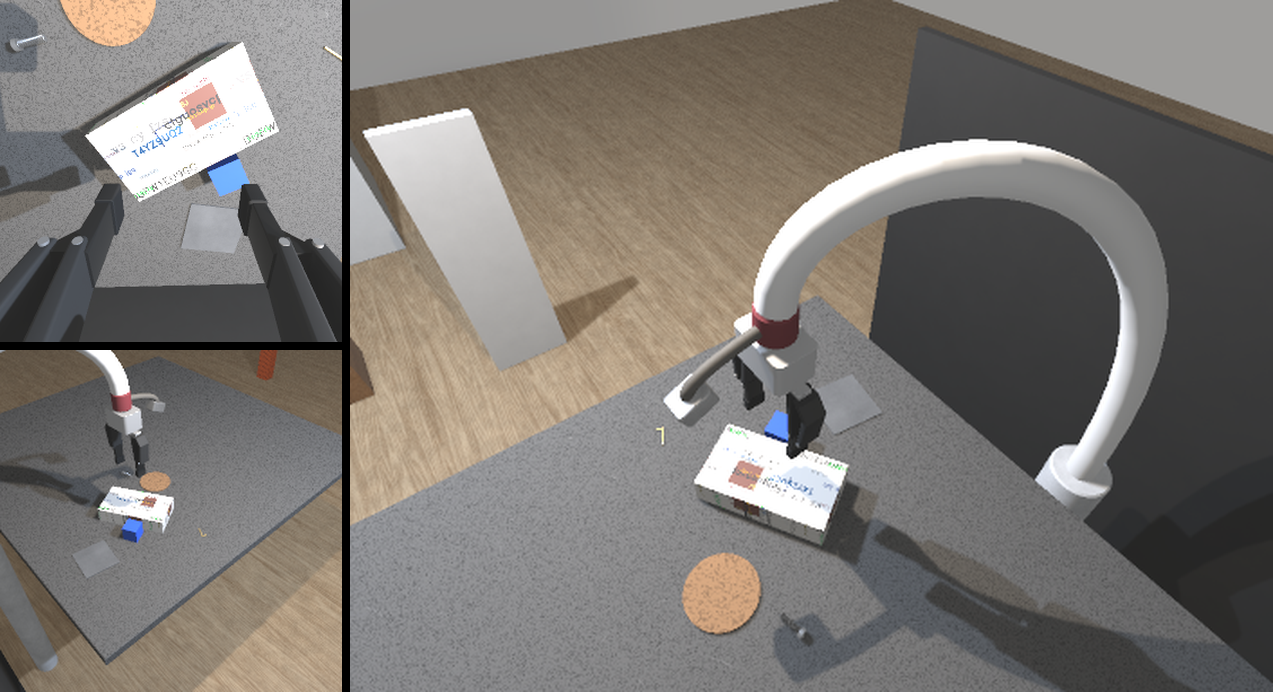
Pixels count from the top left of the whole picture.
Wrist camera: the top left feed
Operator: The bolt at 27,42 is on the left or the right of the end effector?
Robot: left
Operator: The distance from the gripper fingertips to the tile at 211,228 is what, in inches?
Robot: 9.8
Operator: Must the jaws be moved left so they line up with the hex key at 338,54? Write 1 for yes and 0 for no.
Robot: 0
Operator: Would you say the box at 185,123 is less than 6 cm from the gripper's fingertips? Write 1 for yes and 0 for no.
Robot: 0
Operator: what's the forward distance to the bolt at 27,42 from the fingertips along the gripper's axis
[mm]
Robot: 146
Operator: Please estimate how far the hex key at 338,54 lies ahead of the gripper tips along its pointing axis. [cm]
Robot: 16.9
